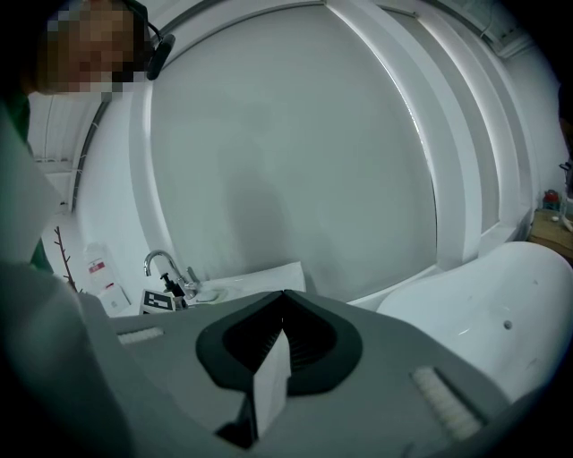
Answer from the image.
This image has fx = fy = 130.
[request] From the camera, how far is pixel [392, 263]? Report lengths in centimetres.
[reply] approximately 60.2 cm
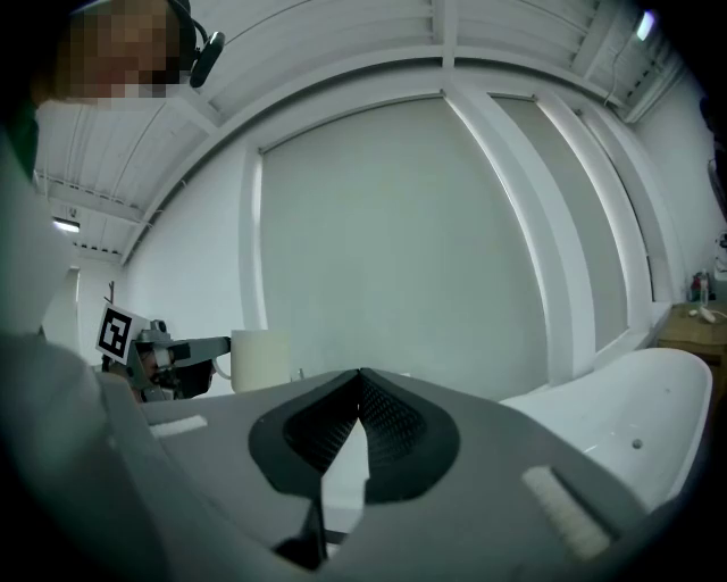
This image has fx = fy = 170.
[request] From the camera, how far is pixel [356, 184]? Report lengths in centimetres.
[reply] approximately 104.7 cm
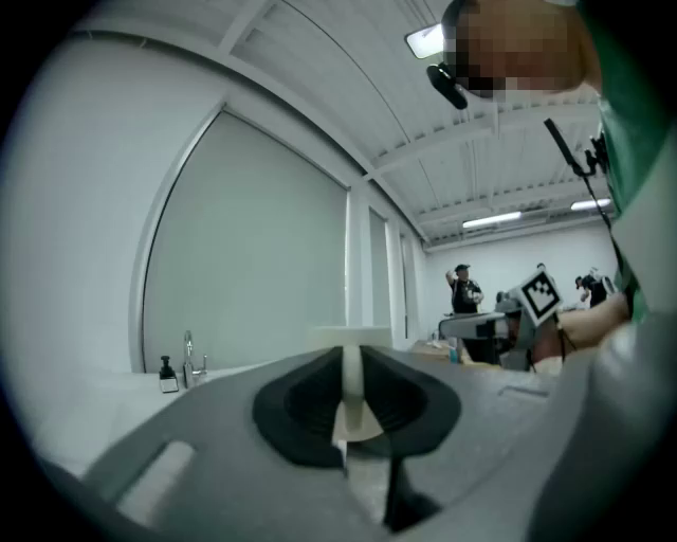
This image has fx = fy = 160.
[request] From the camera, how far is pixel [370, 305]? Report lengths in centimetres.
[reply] approximately 190.0 cm
